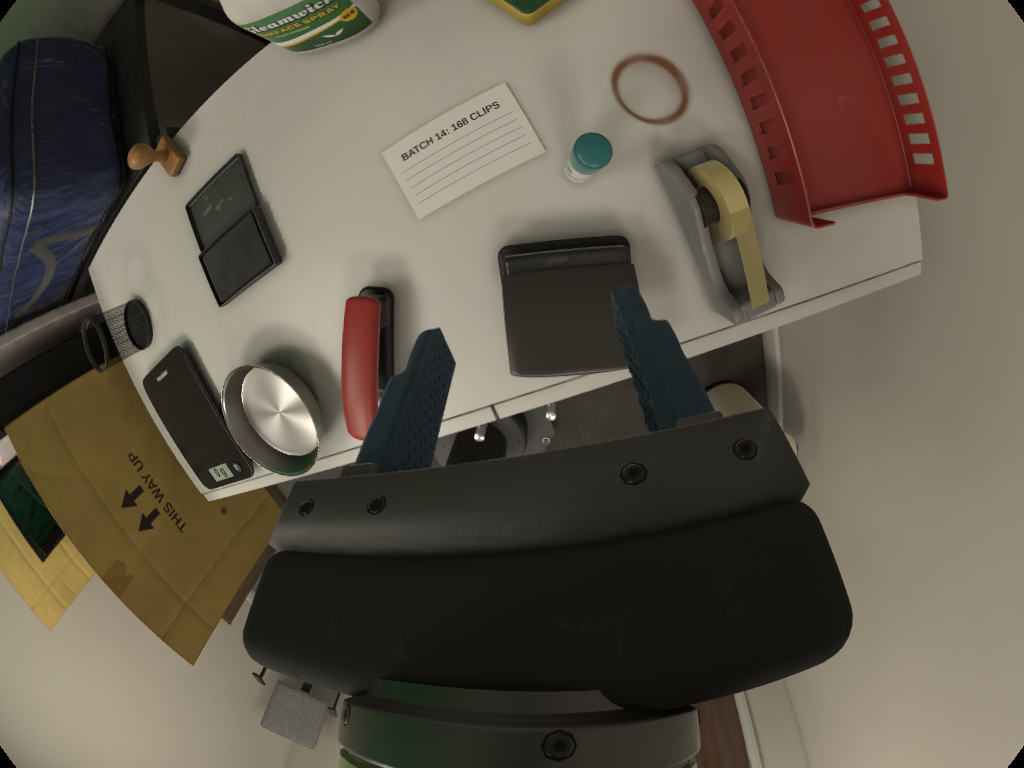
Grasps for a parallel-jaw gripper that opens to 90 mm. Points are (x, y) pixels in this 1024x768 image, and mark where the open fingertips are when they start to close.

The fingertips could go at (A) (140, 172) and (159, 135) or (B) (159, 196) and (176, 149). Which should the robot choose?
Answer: A

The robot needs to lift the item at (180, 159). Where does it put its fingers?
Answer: [[145, 141], [154, 173]]

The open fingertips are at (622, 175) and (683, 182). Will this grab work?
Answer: No

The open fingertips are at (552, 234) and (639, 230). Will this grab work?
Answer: No

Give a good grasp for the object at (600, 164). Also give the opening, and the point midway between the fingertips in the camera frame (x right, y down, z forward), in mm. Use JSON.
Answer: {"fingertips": [[560, 138], [613, 177]], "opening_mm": 46, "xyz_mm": [52, -156, 226]}

